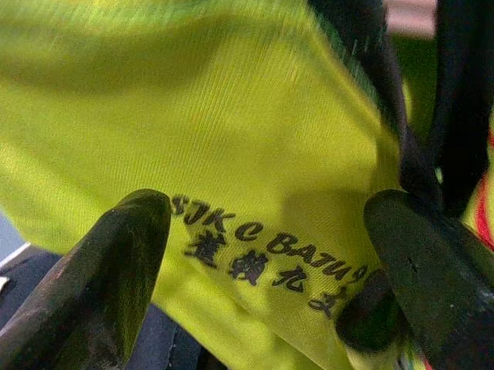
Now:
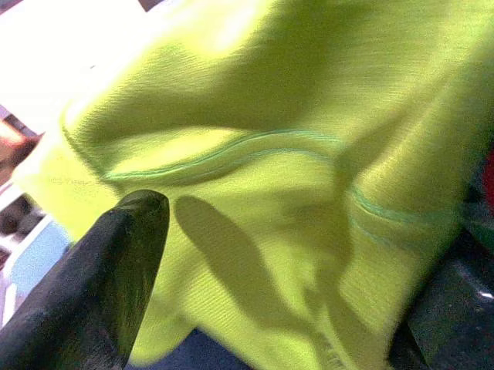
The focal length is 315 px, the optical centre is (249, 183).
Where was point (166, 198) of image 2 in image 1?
moved
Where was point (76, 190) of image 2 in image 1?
out of view
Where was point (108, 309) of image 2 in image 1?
on the gripper
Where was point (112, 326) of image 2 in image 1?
on the gripper
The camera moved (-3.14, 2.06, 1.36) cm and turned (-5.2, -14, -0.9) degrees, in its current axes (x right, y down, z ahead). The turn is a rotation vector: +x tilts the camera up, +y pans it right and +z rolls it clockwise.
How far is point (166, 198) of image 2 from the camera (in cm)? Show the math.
In image 1: it moved, so can't triangulate
Depth by eye ≈ 8.9 cm
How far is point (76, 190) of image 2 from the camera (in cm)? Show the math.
In image 1: out of view, so can't triangulate
Depth by eye ≈ 11.2 cm
